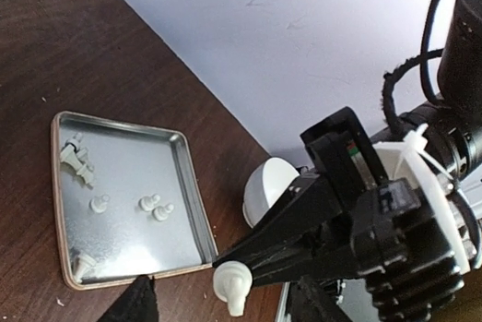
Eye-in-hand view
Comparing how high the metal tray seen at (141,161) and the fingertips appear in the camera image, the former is higher.
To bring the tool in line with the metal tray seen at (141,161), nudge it left.
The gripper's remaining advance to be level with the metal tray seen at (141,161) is 23 cm.
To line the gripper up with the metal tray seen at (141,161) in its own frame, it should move 9 cm left and 8 cm down.
